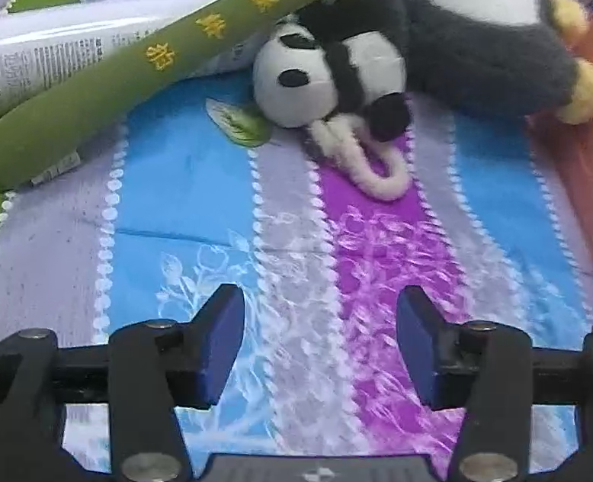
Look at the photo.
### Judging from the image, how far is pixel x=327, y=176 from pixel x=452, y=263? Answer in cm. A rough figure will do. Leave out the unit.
9

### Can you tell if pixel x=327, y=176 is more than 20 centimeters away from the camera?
Yes.

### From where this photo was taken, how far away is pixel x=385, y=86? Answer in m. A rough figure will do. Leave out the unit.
0.36

